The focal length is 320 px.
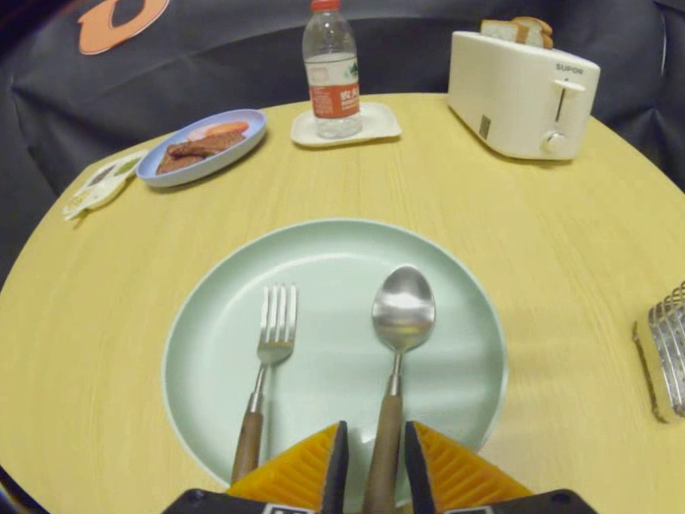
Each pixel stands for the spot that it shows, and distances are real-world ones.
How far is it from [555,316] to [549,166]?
243 millimetres

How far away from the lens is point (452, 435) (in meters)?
0.14

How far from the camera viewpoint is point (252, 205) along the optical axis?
12.43 inches

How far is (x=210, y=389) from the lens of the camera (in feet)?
0.58

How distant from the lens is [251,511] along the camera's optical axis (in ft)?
0.19

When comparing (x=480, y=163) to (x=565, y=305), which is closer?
(x=565, y=305)

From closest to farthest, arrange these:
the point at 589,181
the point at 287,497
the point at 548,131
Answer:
the point at 287,497, the point at 548,131, the point at 589,181

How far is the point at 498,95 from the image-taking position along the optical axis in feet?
0.88

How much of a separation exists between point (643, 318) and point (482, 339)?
136 millimetres

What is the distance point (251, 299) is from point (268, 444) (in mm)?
116

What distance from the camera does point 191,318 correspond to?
0.20 metres

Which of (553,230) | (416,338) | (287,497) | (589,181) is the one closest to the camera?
(287,497)

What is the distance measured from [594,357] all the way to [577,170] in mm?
288

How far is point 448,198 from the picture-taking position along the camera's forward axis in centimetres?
28.6

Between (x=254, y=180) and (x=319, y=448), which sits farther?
(x=254, y=180)

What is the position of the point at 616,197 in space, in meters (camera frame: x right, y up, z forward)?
(0.320, 0.096, 0.268)

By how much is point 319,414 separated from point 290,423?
1.9 cm

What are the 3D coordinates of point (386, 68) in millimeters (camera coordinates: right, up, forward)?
(75, 464, 556)

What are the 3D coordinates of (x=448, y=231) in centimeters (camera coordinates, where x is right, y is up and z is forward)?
(8.7, 2.5, 25.6)

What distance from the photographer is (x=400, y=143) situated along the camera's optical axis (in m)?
0.37

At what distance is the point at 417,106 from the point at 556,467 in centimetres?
54.8

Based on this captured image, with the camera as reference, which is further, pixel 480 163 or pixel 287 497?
pixel 480 163

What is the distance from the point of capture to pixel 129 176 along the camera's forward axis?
41.9 cm
